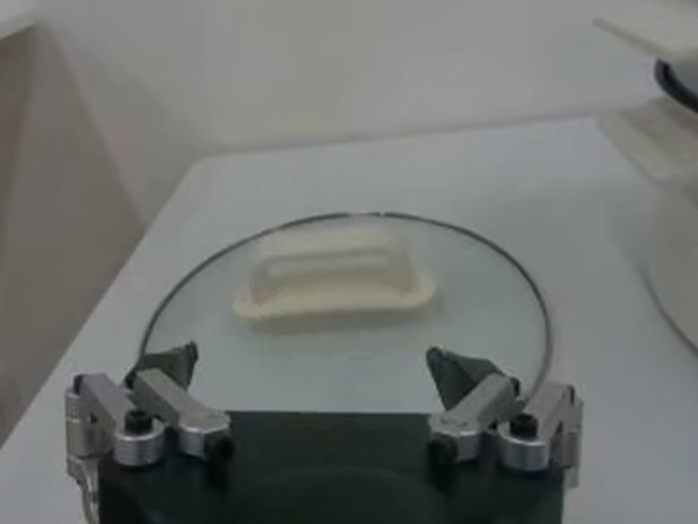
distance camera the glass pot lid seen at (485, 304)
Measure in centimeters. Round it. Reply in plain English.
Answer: Somewhere near 41 centimetres.
